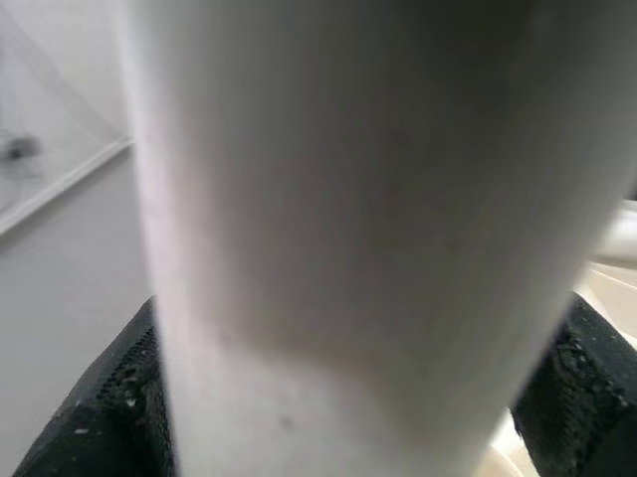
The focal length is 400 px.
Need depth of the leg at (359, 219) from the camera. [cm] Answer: 5.5 cm.
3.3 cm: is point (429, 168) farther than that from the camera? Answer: Yes.
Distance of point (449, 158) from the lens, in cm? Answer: 7.0 cm.
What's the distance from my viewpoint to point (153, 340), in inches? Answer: 2.9 in.
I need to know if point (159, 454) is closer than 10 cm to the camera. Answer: Yes.
